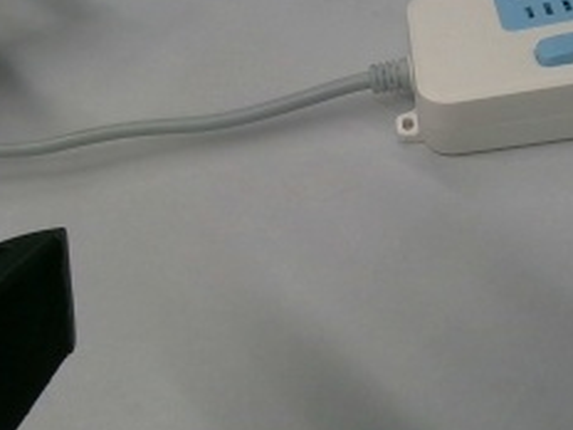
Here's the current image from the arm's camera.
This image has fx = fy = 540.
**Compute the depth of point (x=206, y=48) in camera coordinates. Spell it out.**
thirty centimetres

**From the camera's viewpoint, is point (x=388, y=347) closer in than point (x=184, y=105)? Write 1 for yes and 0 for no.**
1

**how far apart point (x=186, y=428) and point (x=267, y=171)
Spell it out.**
eleven centimetres

